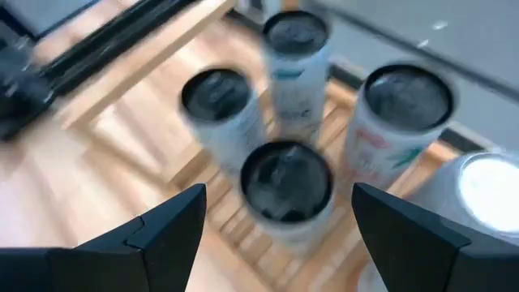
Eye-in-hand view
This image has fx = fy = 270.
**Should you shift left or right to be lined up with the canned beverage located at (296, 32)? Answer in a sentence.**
Relative to my fingers, the canned beverage located at (296, 32) is on my right.

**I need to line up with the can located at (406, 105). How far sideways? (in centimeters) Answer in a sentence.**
The left/right displacement of the can located at (406, 105) relative to the tool tip is 8.4 cm right.

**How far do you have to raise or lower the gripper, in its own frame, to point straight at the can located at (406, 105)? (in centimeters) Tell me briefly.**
You'd move 2.2 cm up.

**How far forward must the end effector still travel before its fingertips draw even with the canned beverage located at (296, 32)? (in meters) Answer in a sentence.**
Projected onto the approach axis, the distance from the fingertips to the canned beverage located at (296, 32) comes to 0.133 m.

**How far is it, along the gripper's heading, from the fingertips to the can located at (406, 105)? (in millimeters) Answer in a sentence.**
In the pointing direction, the distance still to close between the jaws and the can located at (406, 105) is 70 mm.

